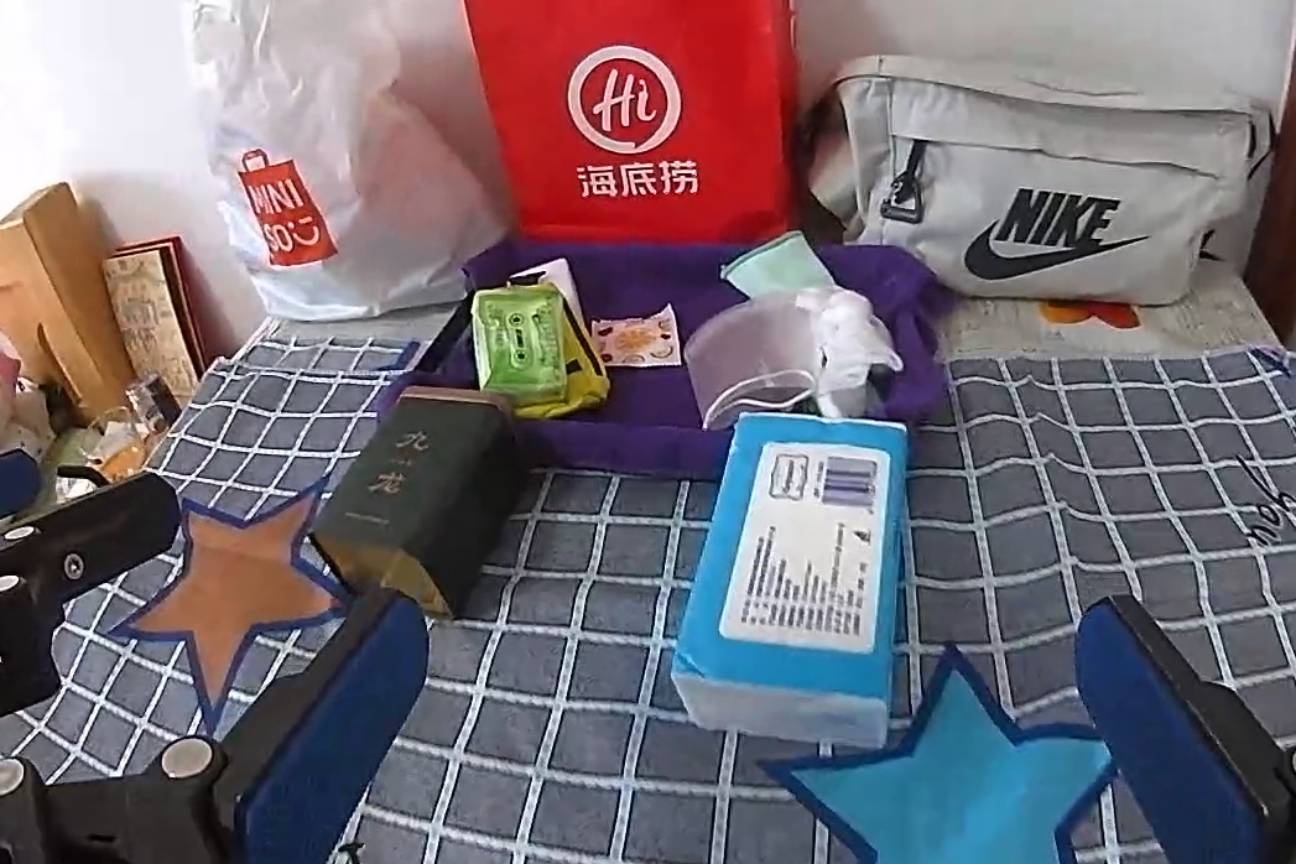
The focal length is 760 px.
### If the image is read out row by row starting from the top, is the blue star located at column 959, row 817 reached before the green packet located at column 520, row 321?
no

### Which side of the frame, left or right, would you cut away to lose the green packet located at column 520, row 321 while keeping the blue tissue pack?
left

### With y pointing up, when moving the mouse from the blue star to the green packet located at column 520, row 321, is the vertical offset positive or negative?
positive

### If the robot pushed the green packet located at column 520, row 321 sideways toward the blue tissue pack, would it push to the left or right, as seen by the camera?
right

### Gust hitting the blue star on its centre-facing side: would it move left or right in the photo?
right

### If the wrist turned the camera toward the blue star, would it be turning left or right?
right

